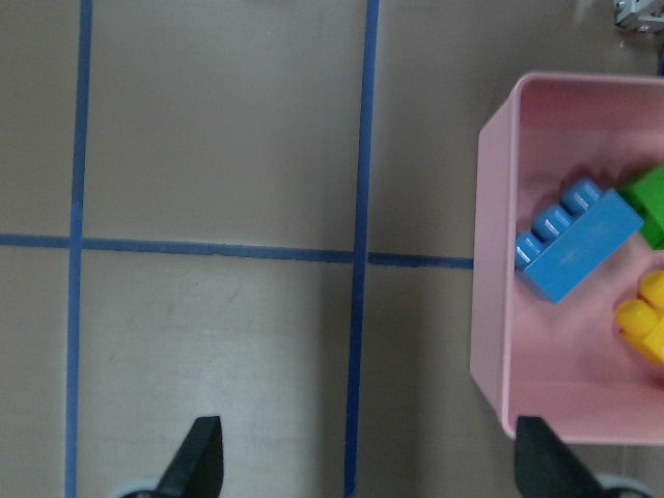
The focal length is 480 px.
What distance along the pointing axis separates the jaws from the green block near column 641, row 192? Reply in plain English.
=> In the pointing direction, the distance still to close between the jaws and the green block near column 641, row 192 is 0.226 metres.
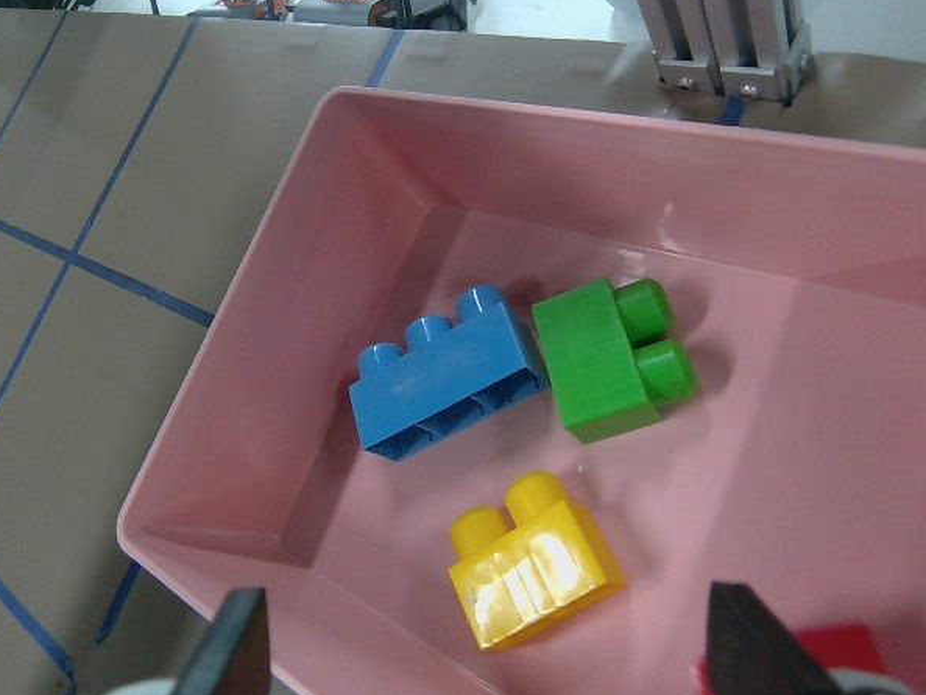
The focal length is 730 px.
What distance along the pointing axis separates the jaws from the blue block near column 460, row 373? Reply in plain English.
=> In the pointing direction, the distance still to close between the jaws and the blue block near column 460, row 373 is 0.193 metres.
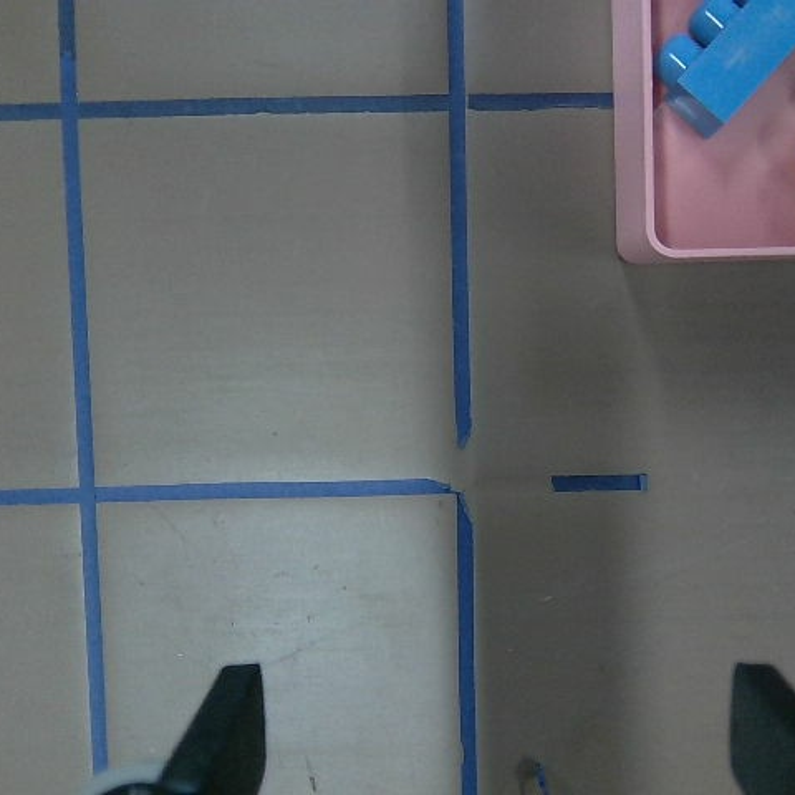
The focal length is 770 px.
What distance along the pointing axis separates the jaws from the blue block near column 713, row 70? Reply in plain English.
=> In the pointing direction, the distance still to close between the jaws and the blue block near column 713, row 70 is 0.307 metres.
